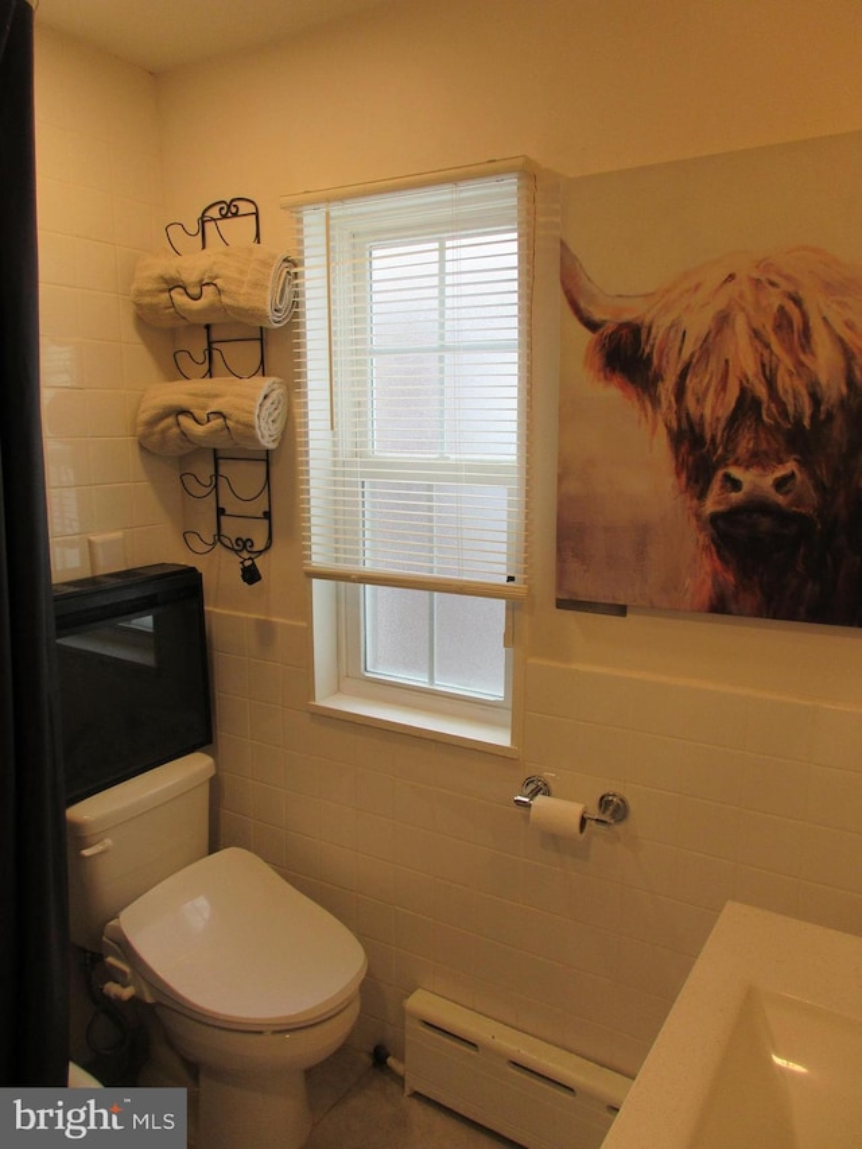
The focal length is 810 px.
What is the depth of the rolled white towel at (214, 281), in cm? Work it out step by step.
Edge pixels: (131, 285), (297, 287)
Real size ~ 38.1 cm
Size in the image = sqrt((297 - 131)**2 + (287 - 285)**2) = 166 px
Depth = focal length * real size / size in the image = 810 * 38.1 / 166 = 185.9 cm
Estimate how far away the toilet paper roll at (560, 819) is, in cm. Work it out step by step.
Edge pixels: (529, 810), (586, 823)
Real size ~ 11.8 cm
Size in the image = sqrt((586 - 529)**2 + (823 - 810)**2) = 58 px
Depth = focal length * real size / size in the image = 810 * 11.8 / 58 = 164.8 cm
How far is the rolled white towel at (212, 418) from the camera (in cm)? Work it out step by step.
Edge pixels: (135, 422), (289, 411)
Real size ~ 36.8 cm
Size in the image = sqrt((289 - 135)**2 + (422 - 411)**2) = 154 px
Depth = focal length * real size / size in the image = 810 * 36.8 / 154 = 193.6 cm
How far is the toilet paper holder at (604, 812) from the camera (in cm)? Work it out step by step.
Edge pixels: (518, 791), (628, 814)
Real size ~ 23.1 cm
Size in the image = sqrt((628 - 518)**2 + (814 - 791)**2) = 112 px
Depth = focal length * real size / size in the image = 810 * 23.1 / 112 = 167.1 cm
